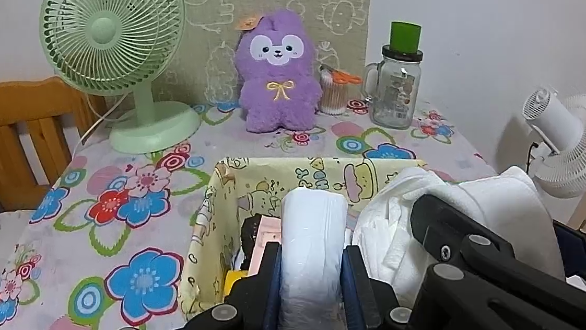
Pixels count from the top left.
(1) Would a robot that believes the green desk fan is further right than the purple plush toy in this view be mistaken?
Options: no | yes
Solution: yes
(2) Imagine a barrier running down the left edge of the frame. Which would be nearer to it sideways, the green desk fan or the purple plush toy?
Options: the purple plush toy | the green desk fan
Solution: the green desk fan
